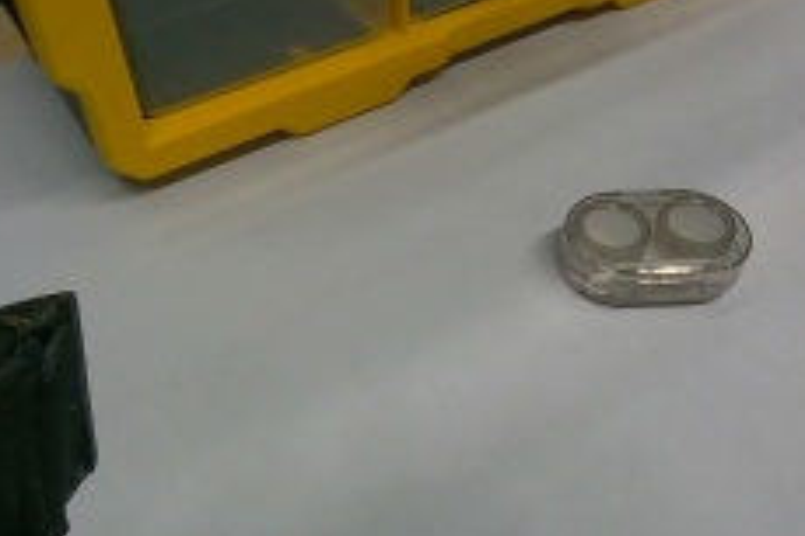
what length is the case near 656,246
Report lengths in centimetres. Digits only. 6.5
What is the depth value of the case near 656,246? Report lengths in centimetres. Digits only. 26.0
